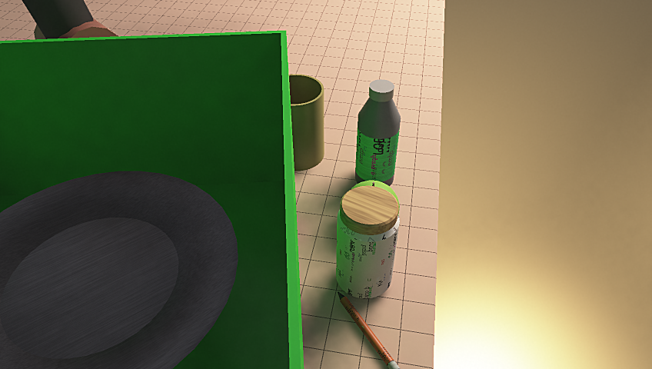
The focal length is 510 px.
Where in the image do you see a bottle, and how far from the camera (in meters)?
[377,134], 0.631 meters

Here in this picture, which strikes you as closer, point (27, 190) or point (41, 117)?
point (41, 117)

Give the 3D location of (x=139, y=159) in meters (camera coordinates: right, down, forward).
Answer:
(-0.241, -0.032, 0.661)

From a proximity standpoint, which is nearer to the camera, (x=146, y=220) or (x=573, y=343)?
(x=146, y=220)

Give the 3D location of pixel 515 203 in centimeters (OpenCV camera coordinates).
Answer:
(60.2, 6.0, 162.7)

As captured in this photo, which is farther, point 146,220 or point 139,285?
point 146,220

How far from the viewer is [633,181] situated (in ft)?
5.587

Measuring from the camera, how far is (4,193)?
0.682m

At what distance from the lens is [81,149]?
0.643 meters

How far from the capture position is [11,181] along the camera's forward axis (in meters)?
0.668

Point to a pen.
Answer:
(367,333)

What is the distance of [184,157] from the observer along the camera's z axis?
2.181 feet

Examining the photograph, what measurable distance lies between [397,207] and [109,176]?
306 millimetres

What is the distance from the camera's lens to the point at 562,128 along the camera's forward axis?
1.919 meters

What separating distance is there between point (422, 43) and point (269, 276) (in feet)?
2.042

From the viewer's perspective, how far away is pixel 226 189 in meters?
0.692

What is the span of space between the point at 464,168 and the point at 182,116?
1.302 meters

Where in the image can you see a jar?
[366, 241]

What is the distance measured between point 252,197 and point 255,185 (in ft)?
0.079

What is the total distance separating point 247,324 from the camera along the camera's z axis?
538 millimetres
